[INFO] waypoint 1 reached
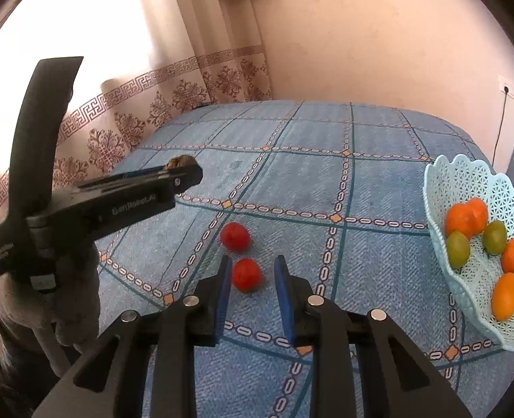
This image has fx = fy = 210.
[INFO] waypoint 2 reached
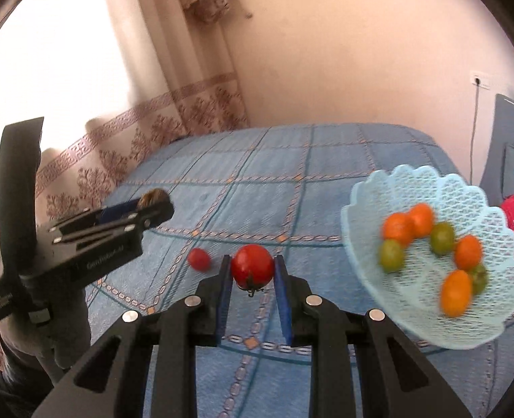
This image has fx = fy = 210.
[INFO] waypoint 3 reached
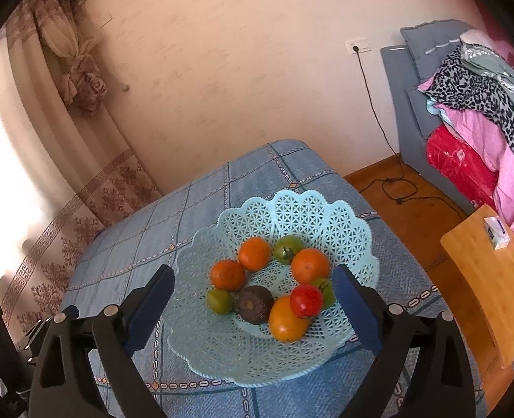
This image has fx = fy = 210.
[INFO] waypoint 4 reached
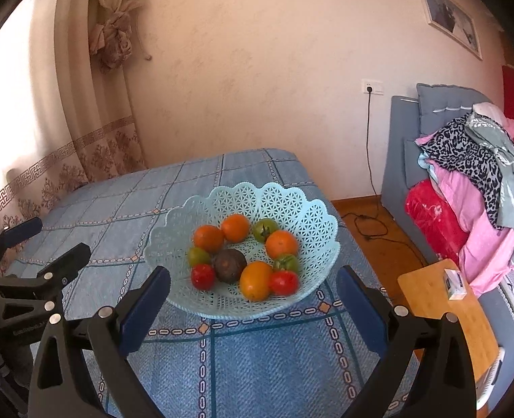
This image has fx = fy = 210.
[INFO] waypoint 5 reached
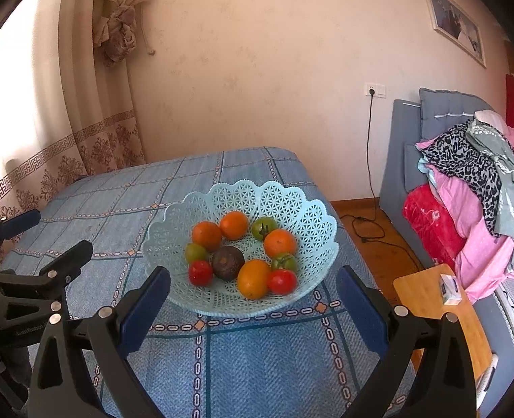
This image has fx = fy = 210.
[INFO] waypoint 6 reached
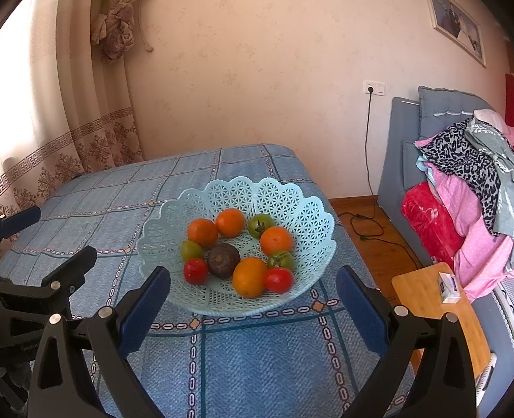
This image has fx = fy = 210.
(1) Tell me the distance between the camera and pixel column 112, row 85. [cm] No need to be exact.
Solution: Approx. 82 centimetres
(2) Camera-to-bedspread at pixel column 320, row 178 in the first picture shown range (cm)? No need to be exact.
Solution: Approx. 25 centimetres
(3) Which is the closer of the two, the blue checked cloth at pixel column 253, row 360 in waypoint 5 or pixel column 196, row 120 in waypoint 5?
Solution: The blue checked cloth at pixel column 253, row 360 in waypoint 5
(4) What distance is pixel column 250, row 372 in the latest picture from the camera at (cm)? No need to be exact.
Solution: Approx. 13 centimetres
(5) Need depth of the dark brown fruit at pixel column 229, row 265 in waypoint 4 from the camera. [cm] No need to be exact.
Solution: Approx. 21 centimetres
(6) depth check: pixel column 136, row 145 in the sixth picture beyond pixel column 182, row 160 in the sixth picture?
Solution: Yes
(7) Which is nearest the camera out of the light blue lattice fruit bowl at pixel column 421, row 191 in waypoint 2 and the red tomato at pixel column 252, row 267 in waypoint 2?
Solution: The red tomato
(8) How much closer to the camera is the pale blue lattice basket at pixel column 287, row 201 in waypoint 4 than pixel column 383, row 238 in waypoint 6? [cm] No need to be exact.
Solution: 91 centimetres
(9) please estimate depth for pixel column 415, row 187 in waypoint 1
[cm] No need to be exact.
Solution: Approx. 20 centimetres
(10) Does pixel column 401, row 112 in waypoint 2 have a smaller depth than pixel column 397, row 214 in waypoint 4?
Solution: Yes
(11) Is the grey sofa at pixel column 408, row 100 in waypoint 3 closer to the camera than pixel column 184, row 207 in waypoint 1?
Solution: No
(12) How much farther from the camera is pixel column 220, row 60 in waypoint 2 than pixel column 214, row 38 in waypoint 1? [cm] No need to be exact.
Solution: 34 centimetres
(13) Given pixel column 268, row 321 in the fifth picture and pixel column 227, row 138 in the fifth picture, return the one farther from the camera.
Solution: Pixel column 227, row 138 in the fifth picture
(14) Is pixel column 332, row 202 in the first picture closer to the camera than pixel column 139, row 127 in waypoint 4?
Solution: Yes
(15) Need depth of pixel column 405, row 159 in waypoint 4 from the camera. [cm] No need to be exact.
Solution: Approx. 107 centimetres
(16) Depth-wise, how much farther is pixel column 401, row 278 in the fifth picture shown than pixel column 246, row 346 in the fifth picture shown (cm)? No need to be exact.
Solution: Approx. 47 centimetres
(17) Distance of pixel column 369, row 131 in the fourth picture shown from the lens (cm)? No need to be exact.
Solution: Approx. 119 centimetres
